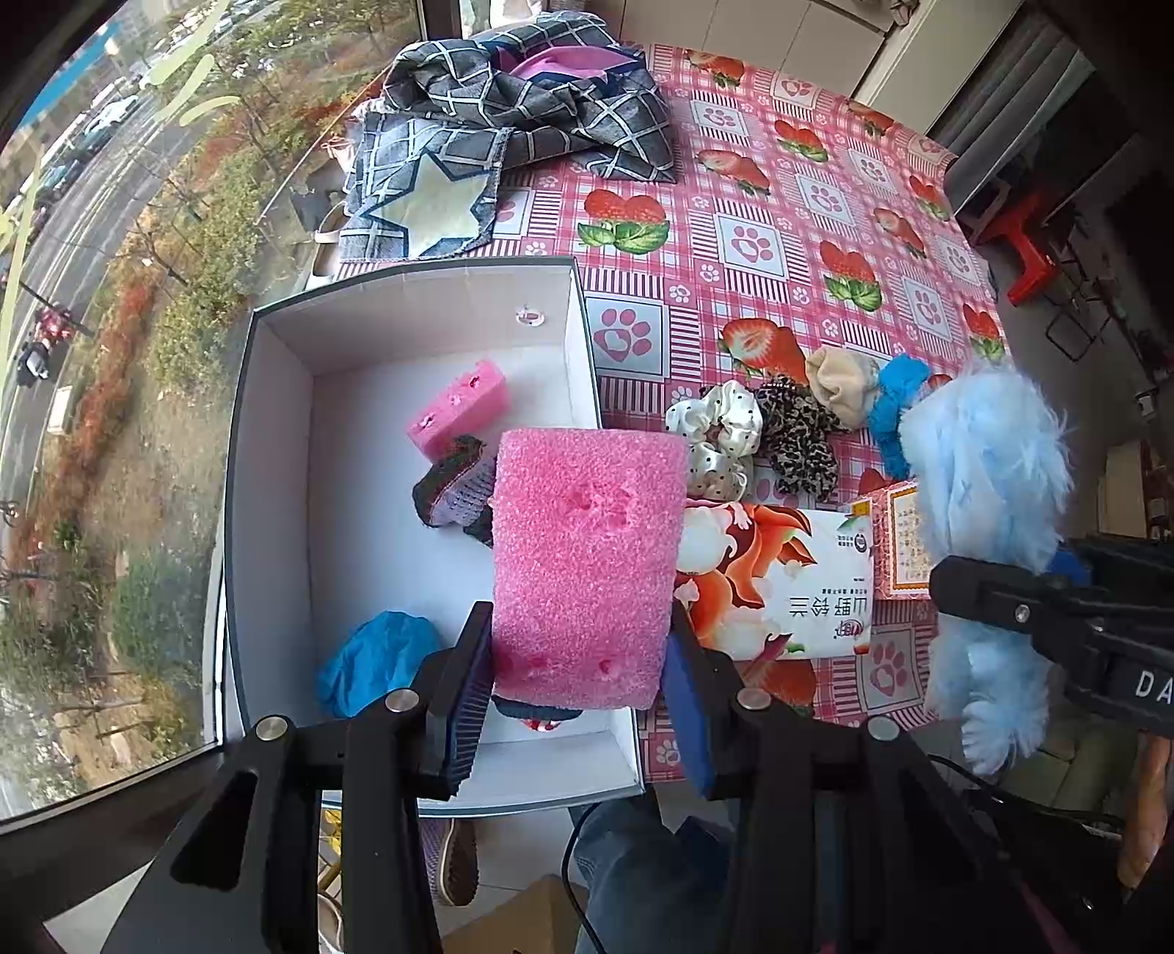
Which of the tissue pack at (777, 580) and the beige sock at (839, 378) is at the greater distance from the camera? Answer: beige sock
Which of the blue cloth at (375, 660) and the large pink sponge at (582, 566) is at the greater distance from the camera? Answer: blue cloth
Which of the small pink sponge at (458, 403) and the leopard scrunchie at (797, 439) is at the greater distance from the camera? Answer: leopard scrunchie
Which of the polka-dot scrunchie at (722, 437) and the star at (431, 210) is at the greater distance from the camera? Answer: star
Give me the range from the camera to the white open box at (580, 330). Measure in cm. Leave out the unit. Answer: 23.6
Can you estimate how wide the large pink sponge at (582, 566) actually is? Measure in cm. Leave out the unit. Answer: 4.2
